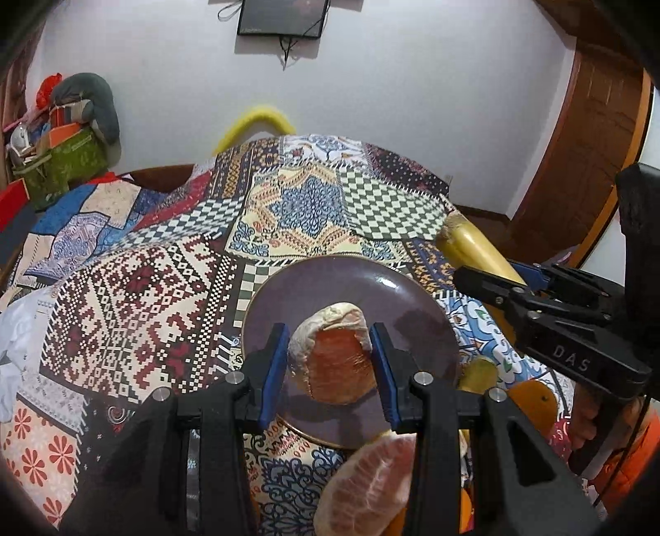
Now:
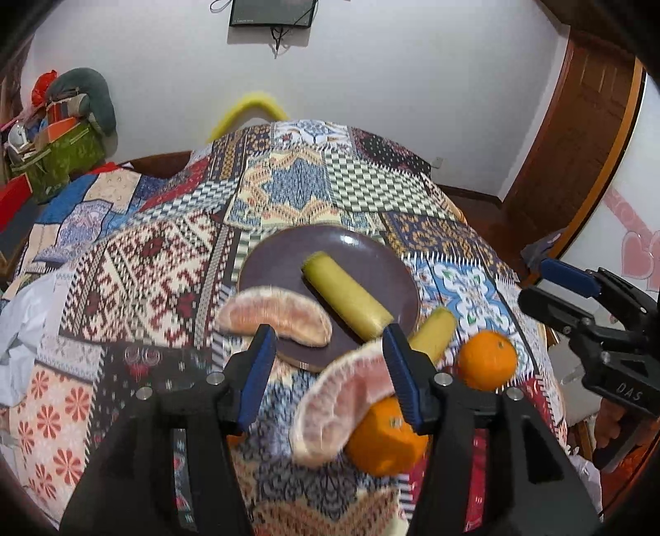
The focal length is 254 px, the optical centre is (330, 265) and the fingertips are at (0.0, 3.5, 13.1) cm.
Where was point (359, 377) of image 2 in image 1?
[401, 461]
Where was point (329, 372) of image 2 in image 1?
[361, 455]
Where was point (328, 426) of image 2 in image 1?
[363, 516]
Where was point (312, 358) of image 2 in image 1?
[337, 432]
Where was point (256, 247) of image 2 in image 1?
[264, 284]
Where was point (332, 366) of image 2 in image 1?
[365, 448]
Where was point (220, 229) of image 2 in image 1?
[221, 260]
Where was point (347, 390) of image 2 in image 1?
[386, 476]
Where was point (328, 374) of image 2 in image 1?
[360, 458]
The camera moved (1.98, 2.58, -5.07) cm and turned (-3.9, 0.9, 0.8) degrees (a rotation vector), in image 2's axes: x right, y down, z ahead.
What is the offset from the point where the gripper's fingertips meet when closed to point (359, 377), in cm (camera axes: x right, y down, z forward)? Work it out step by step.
Same point in image 1: (401, 461)
Lens distortion: too large to triangulate
Estimated depth ≈ 16.9 cm
Right of the camera ≈ 2.1 cm
Down from the camera ≈ 8.0 cm
Offset = (right, down, depth) - fingertips = (2.1, 8.0, 16.9) - (0.0, 3.5, 13.1) = (2.1, 4.5, 3.8) cm
Is that point where the fingertips would close? no
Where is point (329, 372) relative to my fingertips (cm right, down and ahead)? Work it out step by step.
Same point in image 1: (361, 455)
Lens distortion: too large to triangulate
Estimated depth ≈ 18.1 cm
Right of the camera ≈ -0.1 cm
Down from the camera ≈ 8.1 cm
Offset = (right, down, depth) - fingertips = (-0.1, 8.1, 18.1) - (0.0, 3.5, 13.1) = (-0.1, 4.6, 5.0) cm
Is that point where the fingertips would close? no
